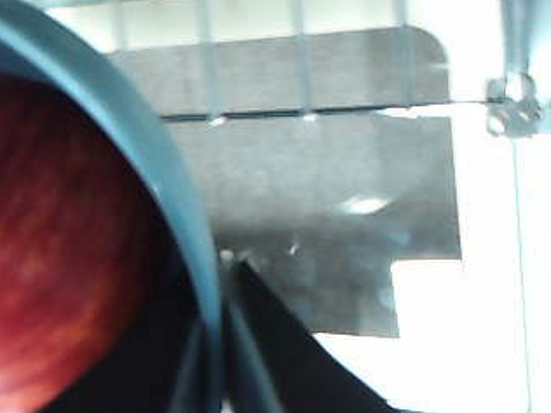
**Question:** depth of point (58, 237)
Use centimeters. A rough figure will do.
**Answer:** Roughly 11 centimeters.

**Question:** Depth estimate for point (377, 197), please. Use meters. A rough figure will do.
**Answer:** Roughly 0.27 meters.

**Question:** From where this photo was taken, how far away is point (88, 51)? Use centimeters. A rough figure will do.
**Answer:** Roughly 12 centimeters.

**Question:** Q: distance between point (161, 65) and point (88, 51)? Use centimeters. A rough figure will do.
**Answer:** Roughly 16 centimeters.

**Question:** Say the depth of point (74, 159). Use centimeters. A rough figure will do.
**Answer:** Roughly 12 centimeters.

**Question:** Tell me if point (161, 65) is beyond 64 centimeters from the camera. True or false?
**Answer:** False.

